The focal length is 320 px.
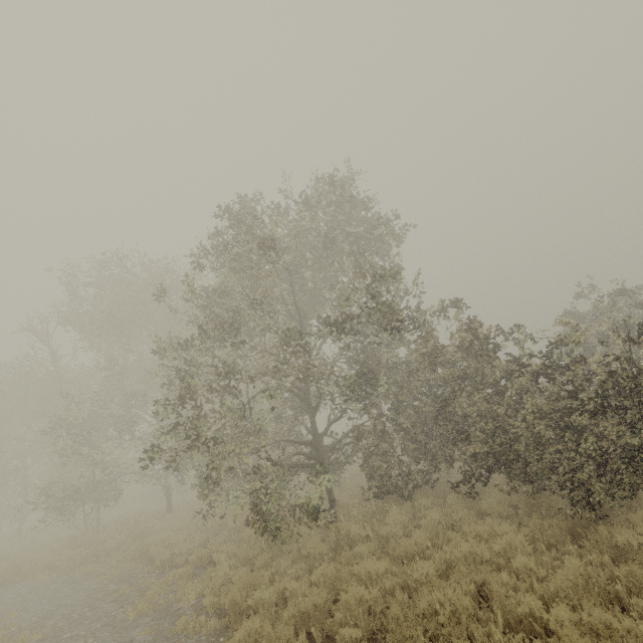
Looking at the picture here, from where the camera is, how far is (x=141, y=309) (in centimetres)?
1838

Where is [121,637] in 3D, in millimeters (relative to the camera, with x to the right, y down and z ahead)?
(-4345, 6849, 6969)

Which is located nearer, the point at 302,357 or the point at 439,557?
the point at 439,557

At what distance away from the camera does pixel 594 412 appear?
6641mm

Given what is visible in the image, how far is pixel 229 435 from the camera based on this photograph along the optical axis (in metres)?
8.96

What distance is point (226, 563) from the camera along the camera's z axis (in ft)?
30.1

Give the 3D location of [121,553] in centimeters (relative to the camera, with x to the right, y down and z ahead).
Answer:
(-839, 970, 1346)

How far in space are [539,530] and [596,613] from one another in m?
3.33

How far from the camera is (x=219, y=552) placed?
10344mm

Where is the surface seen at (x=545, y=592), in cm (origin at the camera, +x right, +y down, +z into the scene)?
(344, 416, 495)

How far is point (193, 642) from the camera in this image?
6.22 metres

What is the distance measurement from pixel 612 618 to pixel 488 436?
5.45m

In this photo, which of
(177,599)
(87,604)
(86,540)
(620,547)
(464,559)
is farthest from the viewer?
(86,540)

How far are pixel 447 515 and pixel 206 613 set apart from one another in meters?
6.44

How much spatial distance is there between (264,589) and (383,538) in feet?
11.9

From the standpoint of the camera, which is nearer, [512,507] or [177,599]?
[177,599]

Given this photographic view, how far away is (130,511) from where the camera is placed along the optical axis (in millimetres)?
22516

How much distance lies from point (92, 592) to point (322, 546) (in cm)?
784

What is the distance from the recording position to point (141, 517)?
18.1 meters

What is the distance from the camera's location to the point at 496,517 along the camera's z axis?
8352mm

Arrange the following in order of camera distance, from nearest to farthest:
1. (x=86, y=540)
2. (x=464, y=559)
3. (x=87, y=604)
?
(x=464, y=559) → (x=87, y=604) → (x=86, y=540)

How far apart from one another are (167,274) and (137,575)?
1549cm
